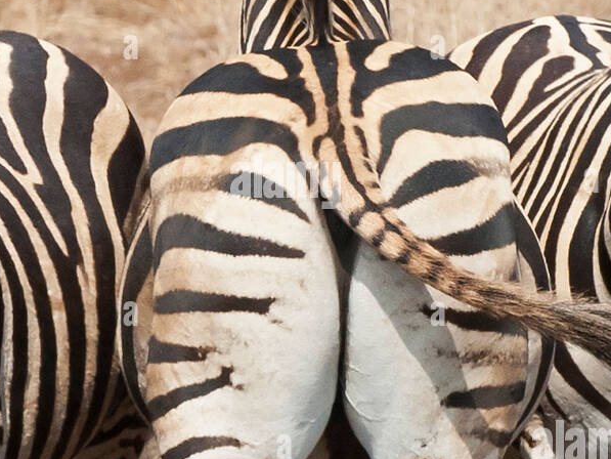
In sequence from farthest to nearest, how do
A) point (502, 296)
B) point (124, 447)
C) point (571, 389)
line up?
point (124, 447) → point (571, 389) → point (502, 296)

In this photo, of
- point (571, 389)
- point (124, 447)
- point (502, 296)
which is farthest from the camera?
point (124, 447)

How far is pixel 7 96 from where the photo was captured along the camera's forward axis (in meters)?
11.3

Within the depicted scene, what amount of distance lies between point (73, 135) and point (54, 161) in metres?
0.20

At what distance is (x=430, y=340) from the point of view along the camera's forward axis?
26.2ft

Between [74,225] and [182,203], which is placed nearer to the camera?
[182,203]

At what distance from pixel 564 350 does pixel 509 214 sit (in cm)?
138

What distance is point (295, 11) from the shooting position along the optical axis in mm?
10953

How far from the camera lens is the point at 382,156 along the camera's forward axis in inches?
319

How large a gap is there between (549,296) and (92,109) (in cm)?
368

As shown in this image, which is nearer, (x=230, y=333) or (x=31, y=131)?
(x=230, y=333)

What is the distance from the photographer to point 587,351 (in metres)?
8.88

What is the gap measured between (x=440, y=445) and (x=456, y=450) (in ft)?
0.19

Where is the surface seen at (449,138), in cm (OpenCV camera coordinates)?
(33, -21, 821)

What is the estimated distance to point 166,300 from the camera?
8.12 meters

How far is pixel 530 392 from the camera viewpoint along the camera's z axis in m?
8.64

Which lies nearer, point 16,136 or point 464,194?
point 464,194

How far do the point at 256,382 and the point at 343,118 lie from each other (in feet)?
2.24

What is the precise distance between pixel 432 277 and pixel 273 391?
0.47m

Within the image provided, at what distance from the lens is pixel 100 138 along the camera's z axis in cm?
1134

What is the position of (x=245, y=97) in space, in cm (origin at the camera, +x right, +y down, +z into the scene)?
(-14, -31, 828)

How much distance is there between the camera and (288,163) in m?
8.01

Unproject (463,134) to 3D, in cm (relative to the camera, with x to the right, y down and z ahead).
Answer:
(37, -22, 824)
